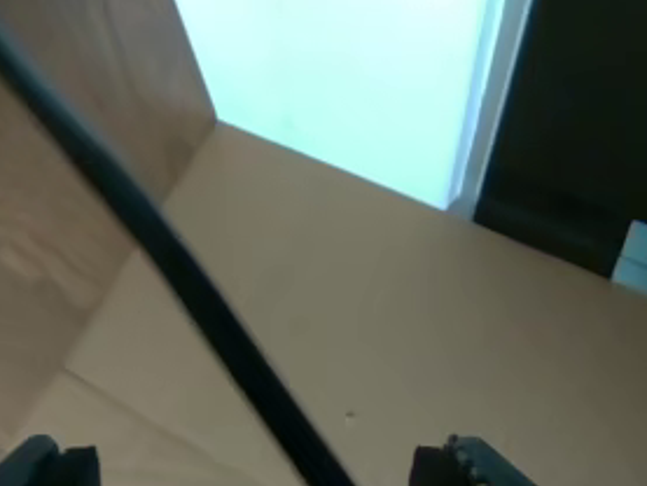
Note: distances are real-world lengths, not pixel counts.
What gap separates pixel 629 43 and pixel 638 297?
38.6 cm

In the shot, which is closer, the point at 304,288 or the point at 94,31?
the point at 94,31

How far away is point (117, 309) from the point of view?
39.37 inches

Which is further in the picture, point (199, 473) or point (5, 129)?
point (199, 473)

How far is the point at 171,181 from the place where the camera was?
1046 millimetres

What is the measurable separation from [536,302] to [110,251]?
538mm

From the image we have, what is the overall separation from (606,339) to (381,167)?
34.0 cm

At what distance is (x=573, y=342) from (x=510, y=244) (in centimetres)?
14.2

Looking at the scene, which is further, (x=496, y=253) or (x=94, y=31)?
(x=496, y=253)

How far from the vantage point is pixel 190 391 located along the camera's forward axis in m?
0.951

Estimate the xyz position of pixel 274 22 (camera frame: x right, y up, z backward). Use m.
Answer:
(-0.053, 0.235, -0.799)

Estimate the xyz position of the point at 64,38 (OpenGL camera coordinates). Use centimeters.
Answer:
(-24.7, 19.5, -69.7)

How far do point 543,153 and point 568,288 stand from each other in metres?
0.195

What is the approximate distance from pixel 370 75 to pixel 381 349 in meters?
0.340

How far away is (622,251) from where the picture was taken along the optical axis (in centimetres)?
99.2

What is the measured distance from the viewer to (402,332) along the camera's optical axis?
959 millimetres

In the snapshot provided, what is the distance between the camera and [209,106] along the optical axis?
105.3 cm

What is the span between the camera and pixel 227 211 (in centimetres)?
103.7

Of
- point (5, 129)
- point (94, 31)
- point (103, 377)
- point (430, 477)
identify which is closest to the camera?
point (430, 477)

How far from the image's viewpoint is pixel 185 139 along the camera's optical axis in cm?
102.7

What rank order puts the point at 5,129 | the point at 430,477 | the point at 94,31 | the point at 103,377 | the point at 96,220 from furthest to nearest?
the point at 103,377, the point at 96,220, the point at 94,31, the point at 5,129, the point at 430,477

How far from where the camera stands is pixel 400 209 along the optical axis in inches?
40.25

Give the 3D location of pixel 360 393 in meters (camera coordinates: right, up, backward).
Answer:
(0.043, -0.181, -0.934)
